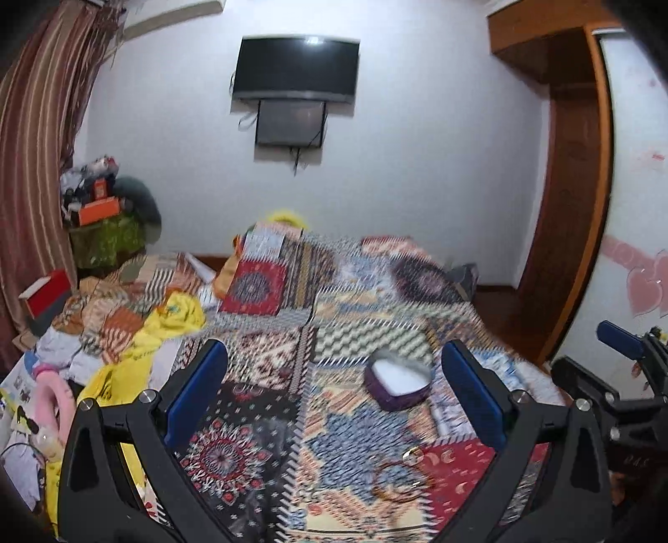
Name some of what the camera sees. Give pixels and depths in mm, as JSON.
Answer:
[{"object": "purple heart-shaped box", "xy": [398, 383], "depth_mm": 318}, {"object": "yellow garment", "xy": [167, 322], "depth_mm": 506}, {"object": "TV", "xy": [297, 69], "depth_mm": 1142}]

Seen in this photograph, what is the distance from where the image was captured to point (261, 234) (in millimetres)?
823

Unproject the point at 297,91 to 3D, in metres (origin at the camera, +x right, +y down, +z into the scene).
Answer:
(-0.215, -1.015, 1.201)

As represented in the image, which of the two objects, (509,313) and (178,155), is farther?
(509,313)

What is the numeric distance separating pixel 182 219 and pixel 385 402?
1686 millimetres

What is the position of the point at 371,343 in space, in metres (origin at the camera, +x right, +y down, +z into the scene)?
(0.063, 0.127, 0.425)

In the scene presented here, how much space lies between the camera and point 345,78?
47.08 inches

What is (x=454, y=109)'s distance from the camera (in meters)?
1.371

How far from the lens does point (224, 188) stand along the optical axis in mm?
1447

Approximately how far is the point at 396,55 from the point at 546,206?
1.642 metres

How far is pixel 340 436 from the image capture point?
25.9 centimetres

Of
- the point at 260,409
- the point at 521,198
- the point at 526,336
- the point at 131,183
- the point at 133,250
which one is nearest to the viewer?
the point at 260,409

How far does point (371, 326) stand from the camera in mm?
467

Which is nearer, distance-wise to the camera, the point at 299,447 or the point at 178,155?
the point at 299,447

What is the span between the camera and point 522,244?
1858 millimetres

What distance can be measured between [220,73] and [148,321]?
4.957 feet

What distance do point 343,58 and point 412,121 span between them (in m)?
0.593

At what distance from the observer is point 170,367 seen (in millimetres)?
337
